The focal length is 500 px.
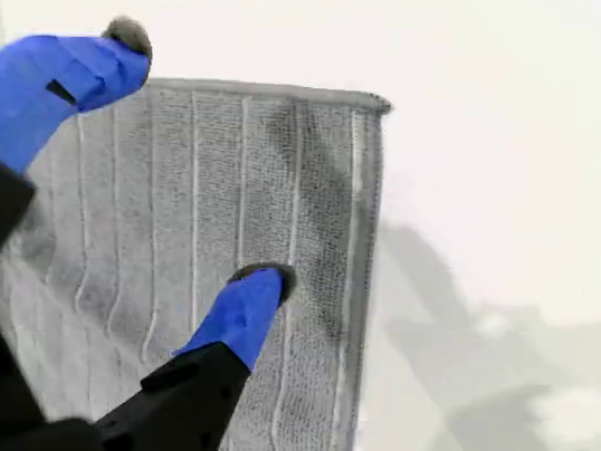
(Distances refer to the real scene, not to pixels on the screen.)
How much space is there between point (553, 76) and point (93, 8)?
239 mm

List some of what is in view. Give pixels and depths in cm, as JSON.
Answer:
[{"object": "striped cloth", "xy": [321, 203], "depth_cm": 19.3}]

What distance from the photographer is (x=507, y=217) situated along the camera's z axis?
15.1 centimetres

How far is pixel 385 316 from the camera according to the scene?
0.183 meters

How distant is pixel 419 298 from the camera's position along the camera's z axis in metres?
0.174

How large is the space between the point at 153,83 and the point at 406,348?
0.563 ft

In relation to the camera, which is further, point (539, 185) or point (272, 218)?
point (272, 218)

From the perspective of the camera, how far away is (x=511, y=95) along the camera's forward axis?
146 millimetres

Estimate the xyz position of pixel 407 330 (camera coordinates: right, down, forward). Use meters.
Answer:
(0.038, 0.038, 0.179)

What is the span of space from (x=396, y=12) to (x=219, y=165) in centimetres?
10.1

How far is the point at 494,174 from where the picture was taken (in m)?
0.152

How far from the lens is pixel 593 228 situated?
0.137 meters

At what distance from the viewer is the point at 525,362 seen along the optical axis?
154mm

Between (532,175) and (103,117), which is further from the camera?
(103,117)

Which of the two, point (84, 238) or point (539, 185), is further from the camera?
point (84, 238)

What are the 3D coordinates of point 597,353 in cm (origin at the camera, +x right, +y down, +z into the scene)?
(8.4, 3.6, 14.1)

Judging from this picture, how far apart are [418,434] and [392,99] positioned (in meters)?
0.119

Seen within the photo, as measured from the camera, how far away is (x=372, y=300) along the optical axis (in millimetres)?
185
